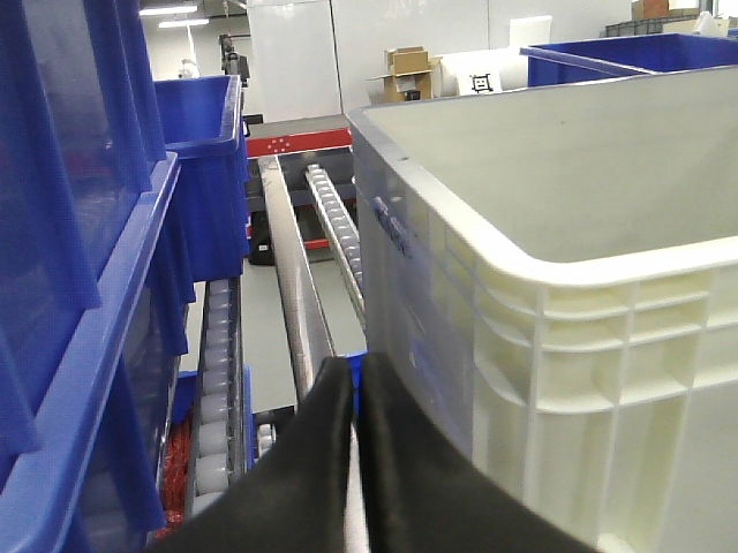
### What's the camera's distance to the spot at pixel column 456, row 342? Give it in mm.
236mm

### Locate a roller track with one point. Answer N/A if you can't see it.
column 336, row 220

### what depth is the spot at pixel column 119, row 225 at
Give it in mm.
356mm

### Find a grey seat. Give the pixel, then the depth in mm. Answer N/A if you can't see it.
N/A

